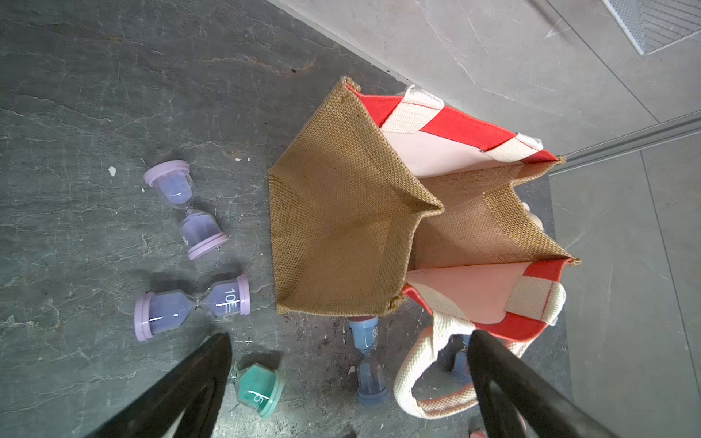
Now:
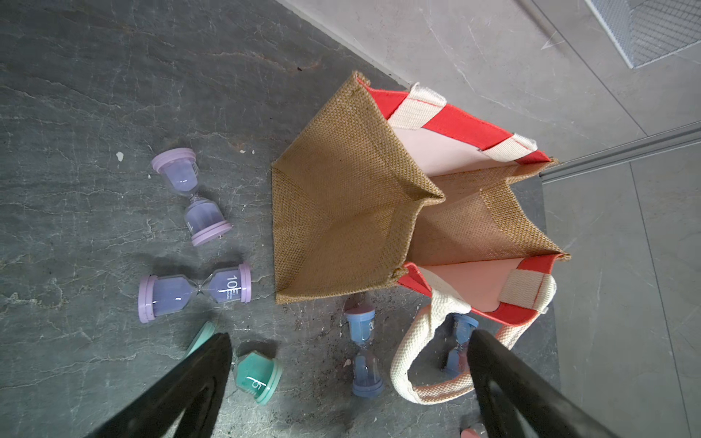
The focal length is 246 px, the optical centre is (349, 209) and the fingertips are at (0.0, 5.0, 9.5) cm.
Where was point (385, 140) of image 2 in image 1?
[378, 149]
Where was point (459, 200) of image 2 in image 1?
[461, 204]
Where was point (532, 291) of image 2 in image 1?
[540, 301]
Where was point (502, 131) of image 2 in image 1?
[505, 132]
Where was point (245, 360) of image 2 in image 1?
[247, 374]
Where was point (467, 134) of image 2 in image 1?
[468, 135]
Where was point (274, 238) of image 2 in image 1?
[273, 247]
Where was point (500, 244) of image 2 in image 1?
[505, 248]
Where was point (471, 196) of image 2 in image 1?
[474, 199]
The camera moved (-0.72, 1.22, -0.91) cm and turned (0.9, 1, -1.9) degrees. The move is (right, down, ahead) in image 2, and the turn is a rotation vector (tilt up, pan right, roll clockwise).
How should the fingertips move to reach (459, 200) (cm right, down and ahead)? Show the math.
In image 1: (461, 204)
Lens distortion: small, but non-square pixels can throw off triangulation
Depth by eye ≈ 27.9 cm
Right of the camera = (x - centre x) · depth / focal length = (459 - 349) · 27.9 / 246 = 12.5 cm
Down from the camera = (y - centre y) · depth / focal length = (200 - 209) · 27.9 / 246 = -1.0 cm
Offset = (right, down, depth) - fingertips = (12.5, -1.0, 27.9) - (0.0, 5.0, 9.5) = (12.5, -6.0, 18.4) cm
Would the fingertips close on that exact spot? no
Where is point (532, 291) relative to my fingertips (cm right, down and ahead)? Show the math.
In image 1: (540, 301)
Lens distortion: small
With the camera's turn undone = (540, 301) rotated by (-0.9, -1, 1.9) degrees = (531, 310)
Disparity in y = 310 - 291 = 19 px
Pixels from centre = 310 - 209 = 101 px
Depth = (focal length · move down - pixels from centre · move ahead) / disparity = (246 · 1.22 - 101 · (-0.91)) / 19 = (300.12 - (-91.91)) / 19 = 392.03 / 19 = 20.6 cm
Right of the camera ≈ 15.4 cm
Down from the camera ≈ 6.5 cm
Offset = (right, down, depth) - fingertips = (15.4, 6.5, 20.6) - (0.0, 5.0, 9.5) = (15.4, 1.5, 11.1) cm
Would the fingertips close on that exact spot? no
